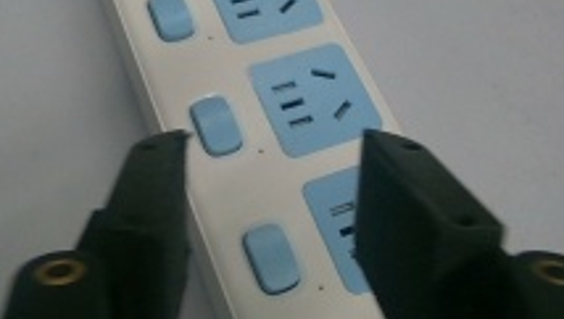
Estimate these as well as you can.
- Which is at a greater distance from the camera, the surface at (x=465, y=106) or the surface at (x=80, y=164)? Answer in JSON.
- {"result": "surface at (x=465, y=106)"}
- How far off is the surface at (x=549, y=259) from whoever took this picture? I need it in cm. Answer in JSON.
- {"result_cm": 7.6}
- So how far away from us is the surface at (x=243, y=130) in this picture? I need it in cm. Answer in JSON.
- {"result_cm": 17.5}
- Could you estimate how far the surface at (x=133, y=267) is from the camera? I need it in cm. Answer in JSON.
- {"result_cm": 7.3}
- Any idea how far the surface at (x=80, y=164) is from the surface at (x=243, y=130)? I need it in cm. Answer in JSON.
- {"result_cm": 5.9}
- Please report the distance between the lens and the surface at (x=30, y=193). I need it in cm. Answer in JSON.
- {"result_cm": 18.0}
